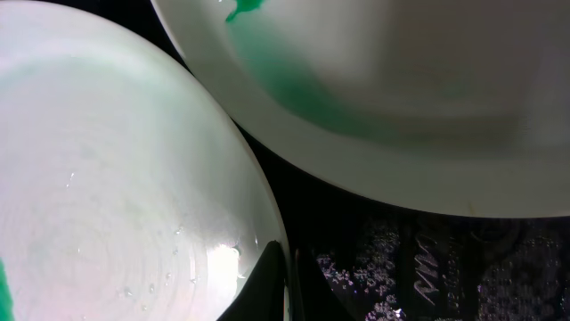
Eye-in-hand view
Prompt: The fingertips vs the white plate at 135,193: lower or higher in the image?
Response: In the image, the fingertips appear lower than the white plate at 135,193.

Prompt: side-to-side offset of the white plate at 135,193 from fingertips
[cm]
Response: 5.7 centimeters left or so.

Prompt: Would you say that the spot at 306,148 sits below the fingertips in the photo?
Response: No.

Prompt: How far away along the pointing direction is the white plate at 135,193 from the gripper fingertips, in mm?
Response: 25 millimeters or so.

